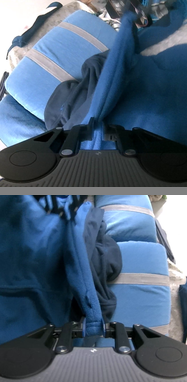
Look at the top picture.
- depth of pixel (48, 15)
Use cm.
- About 45.9cm.
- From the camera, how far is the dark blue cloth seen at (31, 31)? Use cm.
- About 41.1cm.
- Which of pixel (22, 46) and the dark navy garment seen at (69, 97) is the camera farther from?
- Pixel (22, 46).
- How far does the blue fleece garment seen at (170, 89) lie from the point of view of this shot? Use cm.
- About 16.4cm.
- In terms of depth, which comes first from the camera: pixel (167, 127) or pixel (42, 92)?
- Pixel (167, 127).
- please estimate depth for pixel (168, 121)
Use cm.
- About 13.6cm.
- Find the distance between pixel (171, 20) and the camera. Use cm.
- About 28.6cm.
